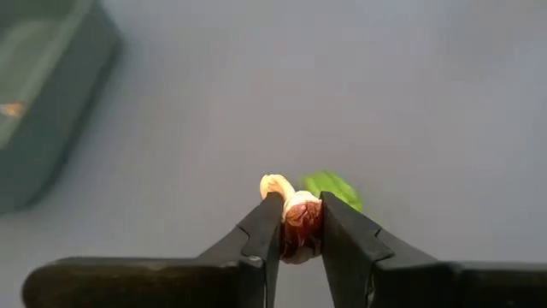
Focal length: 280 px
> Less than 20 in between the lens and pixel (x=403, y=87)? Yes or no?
Yes.
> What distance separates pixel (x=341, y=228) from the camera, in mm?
76 mm.
